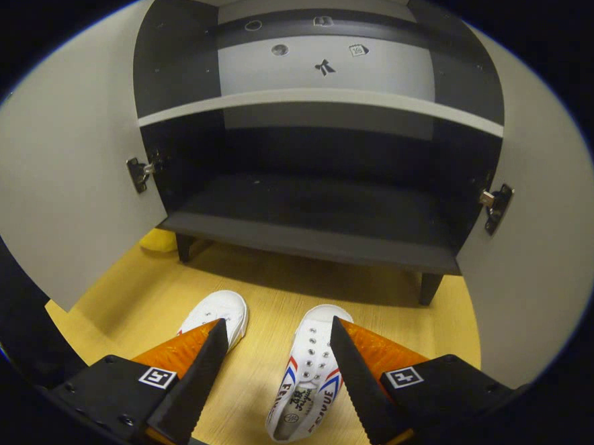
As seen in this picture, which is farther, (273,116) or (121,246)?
(273,116)

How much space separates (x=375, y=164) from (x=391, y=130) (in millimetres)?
92

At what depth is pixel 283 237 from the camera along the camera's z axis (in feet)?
0.837

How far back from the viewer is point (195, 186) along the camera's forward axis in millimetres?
369

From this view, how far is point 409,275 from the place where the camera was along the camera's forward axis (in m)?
0.334

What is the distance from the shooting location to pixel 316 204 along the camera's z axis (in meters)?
0.321

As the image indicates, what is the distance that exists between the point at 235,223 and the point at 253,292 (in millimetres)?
121

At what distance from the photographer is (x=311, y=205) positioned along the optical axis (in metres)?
0.321

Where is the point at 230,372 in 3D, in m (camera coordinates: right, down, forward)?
(-0.076, 0.204, 0.188)

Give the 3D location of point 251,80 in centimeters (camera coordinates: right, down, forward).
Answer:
(-9.4, -37.3, 38.2)

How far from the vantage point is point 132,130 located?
0.218m

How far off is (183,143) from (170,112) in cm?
13.1

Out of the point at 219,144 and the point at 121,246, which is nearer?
the point at 121,246

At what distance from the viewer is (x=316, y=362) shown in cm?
17.7

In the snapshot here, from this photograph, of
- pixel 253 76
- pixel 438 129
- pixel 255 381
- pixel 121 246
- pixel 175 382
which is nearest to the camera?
pixel 175 382

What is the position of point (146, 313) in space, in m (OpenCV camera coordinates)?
(-0.230, 0.158, 0.242)

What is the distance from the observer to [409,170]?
1.289ft

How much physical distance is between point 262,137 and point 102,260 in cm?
40.2

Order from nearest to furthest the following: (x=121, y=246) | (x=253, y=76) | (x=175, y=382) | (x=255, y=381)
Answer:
(x=175, y=382), (x=255, y=381), (x=121, y=246), (x=253, y=76)

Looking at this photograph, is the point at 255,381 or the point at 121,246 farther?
the point at 121,246

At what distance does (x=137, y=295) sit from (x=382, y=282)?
0.415 m

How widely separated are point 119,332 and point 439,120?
2.300ft

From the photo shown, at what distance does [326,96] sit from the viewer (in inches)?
6.01
